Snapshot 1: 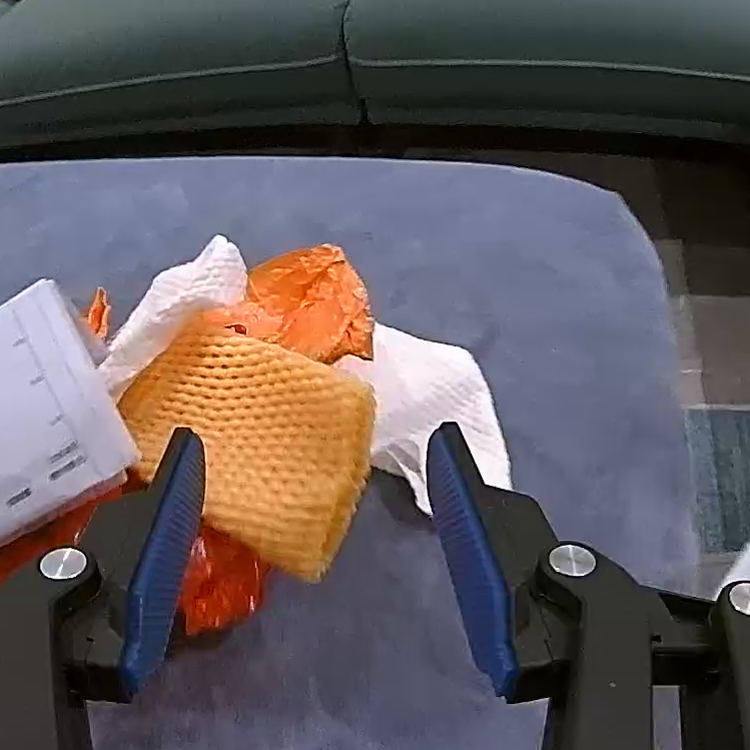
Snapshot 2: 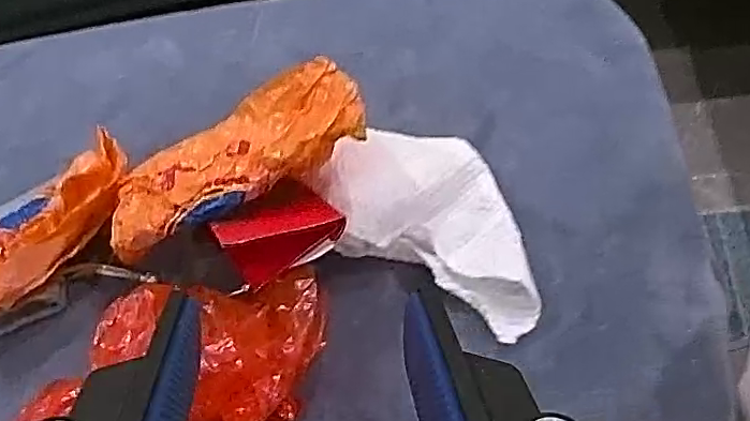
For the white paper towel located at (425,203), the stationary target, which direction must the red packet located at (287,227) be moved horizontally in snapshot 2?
Right

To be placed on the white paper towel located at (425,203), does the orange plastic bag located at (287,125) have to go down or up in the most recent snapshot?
Down

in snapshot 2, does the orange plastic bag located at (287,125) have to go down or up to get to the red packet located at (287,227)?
Down

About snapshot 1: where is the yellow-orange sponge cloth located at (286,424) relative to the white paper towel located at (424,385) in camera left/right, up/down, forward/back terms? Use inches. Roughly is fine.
Left by 2 inches, then down by 0 inches, then back by 3 inches

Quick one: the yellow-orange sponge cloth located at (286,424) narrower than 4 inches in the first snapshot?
Yes

